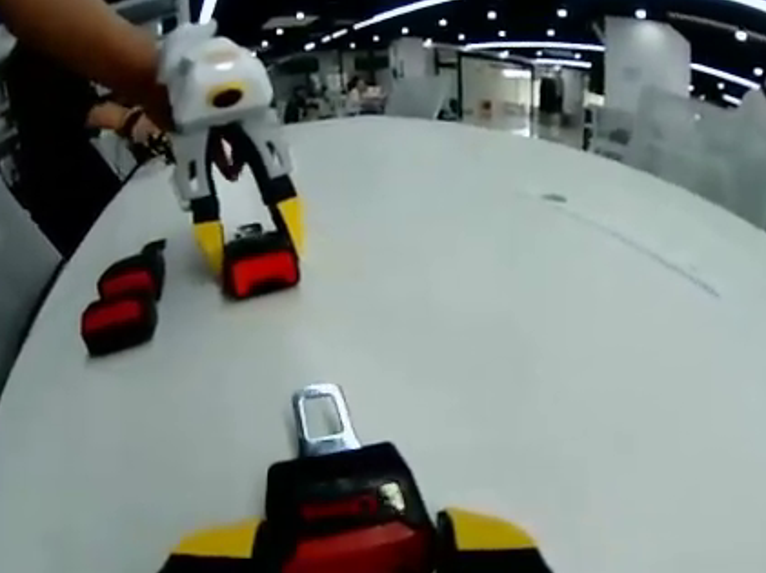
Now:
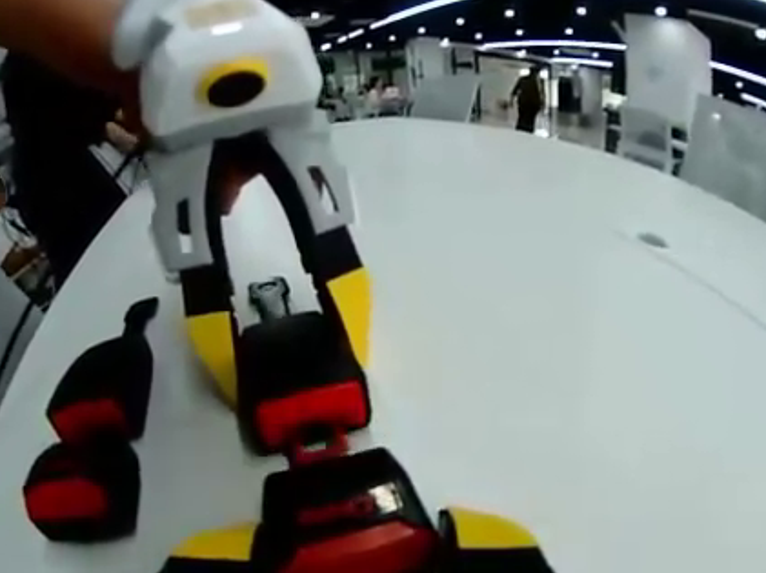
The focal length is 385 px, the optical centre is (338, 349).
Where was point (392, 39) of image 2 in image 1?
[375, 39]
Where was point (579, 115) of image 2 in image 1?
[561, 115]
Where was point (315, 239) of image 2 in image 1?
[269, 182]
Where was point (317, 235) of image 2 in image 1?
[270, 180]
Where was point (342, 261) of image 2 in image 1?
[285, 193]
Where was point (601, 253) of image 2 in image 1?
[502, 205]
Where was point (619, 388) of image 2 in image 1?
[478, 268]
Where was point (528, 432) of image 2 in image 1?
[401, 284]
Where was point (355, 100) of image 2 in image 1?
[337, 99]
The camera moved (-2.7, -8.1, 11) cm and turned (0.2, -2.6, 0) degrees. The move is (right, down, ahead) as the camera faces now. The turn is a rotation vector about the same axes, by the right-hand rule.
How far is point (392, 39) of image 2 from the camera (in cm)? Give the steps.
Match in image 1: (375, 39)
Lens distortion: too large to triangulate
Depth ≈ 455.5 cm
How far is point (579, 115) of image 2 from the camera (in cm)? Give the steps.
Match in image 1: (561, 115)
Lens distortion: too large to triangulate
Depth ≈ 395.2 cm
